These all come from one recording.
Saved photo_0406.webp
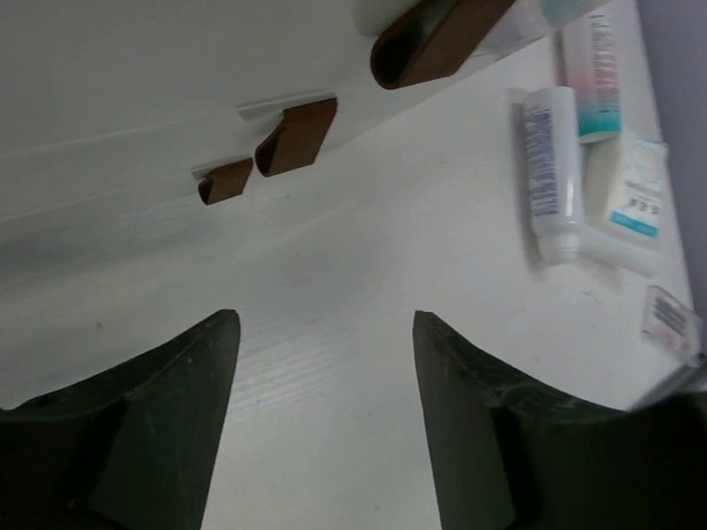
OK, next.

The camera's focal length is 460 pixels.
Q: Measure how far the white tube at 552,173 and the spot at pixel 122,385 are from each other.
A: 39.5 cm
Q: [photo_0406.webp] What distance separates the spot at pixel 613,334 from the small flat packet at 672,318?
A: 13.6 cm
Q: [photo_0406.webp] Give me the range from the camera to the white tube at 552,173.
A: 39.9 cm
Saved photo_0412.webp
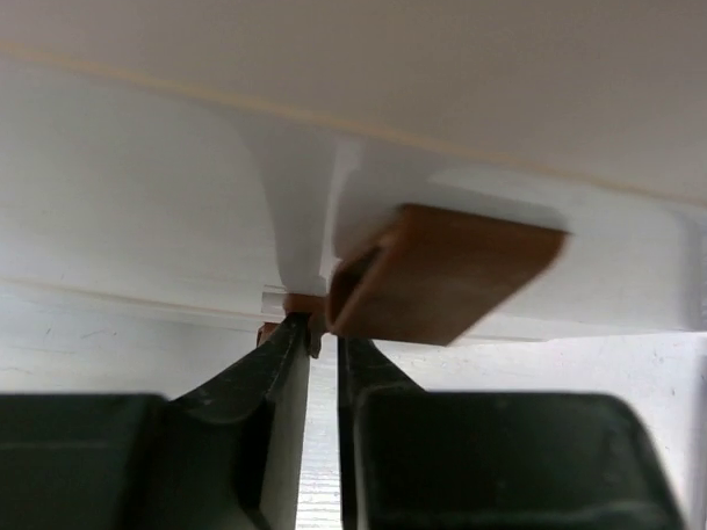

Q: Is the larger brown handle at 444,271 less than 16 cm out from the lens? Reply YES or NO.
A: YES
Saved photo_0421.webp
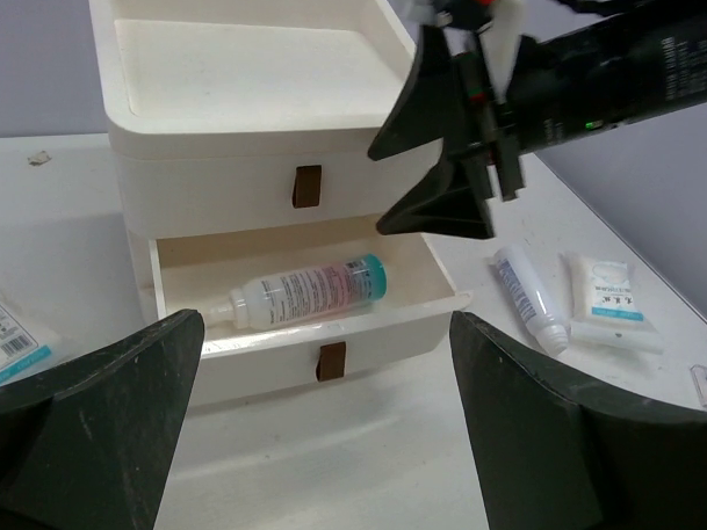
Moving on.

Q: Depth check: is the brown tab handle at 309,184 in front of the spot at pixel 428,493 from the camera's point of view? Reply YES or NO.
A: YES
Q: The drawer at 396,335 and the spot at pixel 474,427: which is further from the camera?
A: the drawer at 396,335
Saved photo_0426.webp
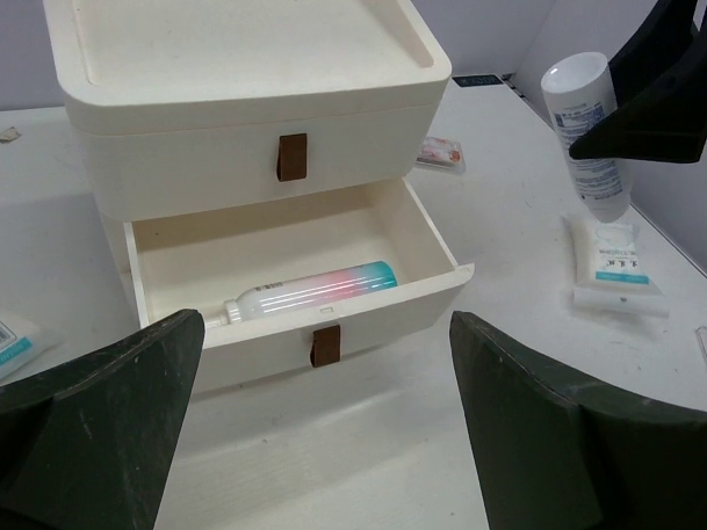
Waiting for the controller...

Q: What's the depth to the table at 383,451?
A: 41.4 cm
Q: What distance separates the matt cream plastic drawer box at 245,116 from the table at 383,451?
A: 30.9 cm
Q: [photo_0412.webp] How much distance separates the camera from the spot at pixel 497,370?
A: 28.5 cm
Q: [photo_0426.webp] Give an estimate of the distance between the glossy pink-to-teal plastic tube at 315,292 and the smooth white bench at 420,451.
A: 19.1 cm
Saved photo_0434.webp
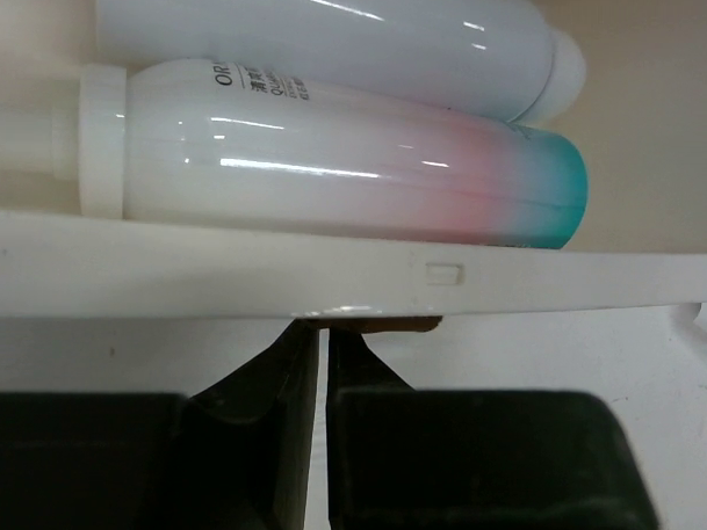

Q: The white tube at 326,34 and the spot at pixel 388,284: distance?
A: 7.4 cm
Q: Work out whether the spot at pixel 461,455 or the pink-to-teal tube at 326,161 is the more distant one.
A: the pink-to-teal tube at 326,161
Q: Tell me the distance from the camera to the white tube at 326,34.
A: 12.3 cm
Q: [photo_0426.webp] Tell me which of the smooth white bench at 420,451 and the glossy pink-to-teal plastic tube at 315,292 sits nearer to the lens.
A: the glossy pink-to-teal plastic tube
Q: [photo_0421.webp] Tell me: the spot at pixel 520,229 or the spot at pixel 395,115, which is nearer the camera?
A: the spot at pixel 395,115
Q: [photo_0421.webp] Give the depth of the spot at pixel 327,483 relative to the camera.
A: 40.6 cm
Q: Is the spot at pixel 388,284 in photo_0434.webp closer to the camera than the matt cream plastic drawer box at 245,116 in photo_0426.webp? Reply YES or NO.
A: YES
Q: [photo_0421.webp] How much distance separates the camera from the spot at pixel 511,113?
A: 23.7 cm
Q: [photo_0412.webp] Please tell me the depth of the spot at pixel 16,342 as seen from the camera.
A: 21.6 cm
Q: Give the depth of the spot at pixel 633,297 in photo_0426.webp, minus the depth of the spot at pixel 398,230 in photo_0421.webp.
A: 24.3 cm
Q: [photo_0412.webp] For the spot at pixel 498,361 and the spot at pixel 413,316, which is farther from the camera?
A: the spot at pixel 498,361
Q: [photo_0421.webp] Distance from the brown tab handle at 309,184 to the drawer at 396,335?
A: 14.0 cm
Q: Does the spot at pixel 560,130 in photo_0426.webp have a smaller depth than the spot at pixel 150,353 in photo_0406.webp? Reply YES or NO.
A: NO
